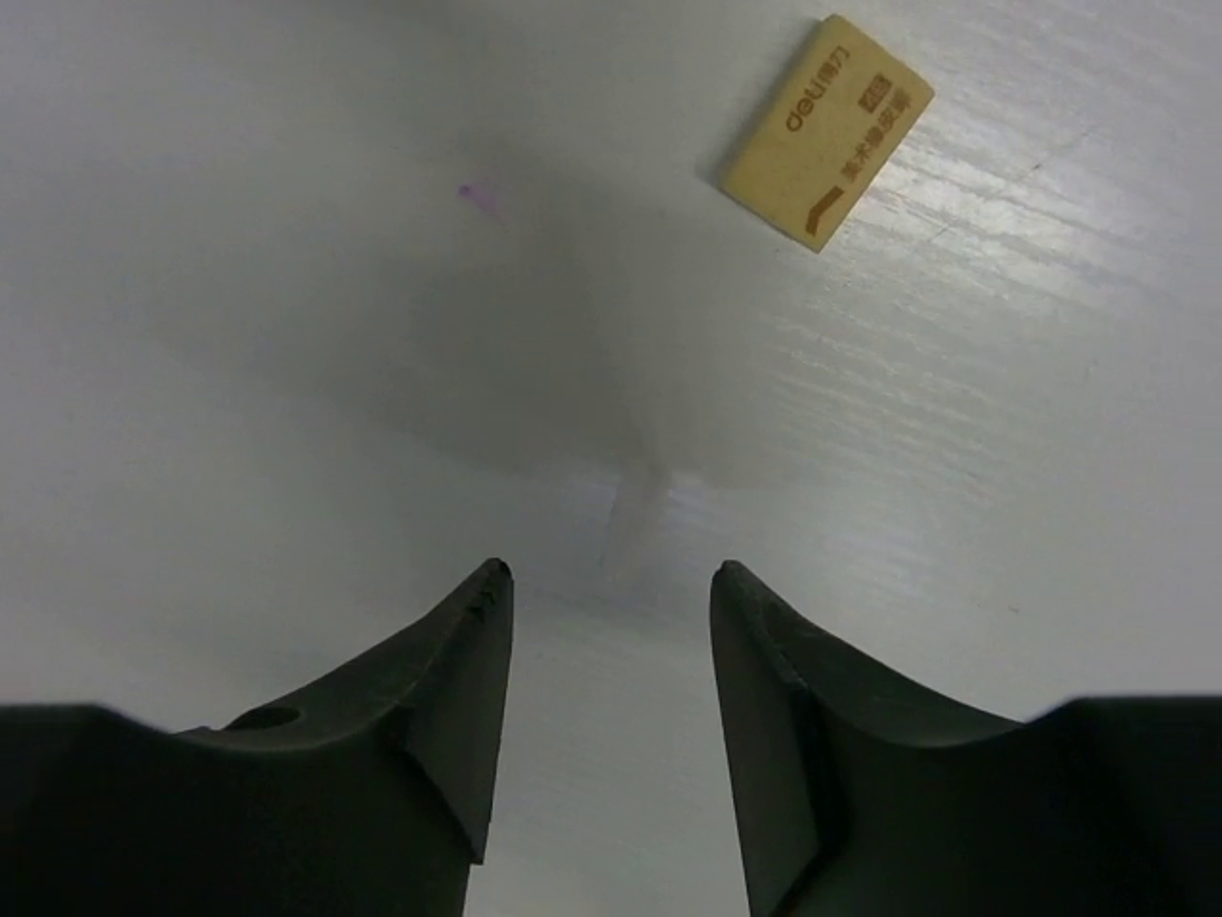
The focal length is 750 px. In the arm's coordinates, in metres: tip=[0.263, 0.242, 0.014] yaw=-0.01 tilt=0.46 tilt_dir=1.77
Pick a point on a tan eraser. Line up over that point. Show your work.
Tan eraser: pixel (825, 130)
Going straight down, the gripper lands at: (623, 518)
Offset right in the picture ≈ 0.036 m
Offset up in the picture ≈ 0.082 m
Picture right, in the arm's axes = (cos(yaw), sin(yaw)) = (cos(-0.01), sin(-0.01)) = (1.000, -0.010)
Picture up, in the arm's axes = (-sin(yaw), cos(yaw)) = (0.010, 1.000)
Move = offset right · picture right + offset up · picture up = 0.036 · (1.000, -0.010) + 0.082 · (0.010, 1.000) = (0.037, 0.082) m
New position = tip + move = (0.263, 0.242) + (0.037, 0.082) = (0.300, 0.324) m
Distance to move = √(0.037² + 0.082²) = 0.090 m
Lined up before moving (within 0.02 m)? 0.090 ≥ 0.02, so no
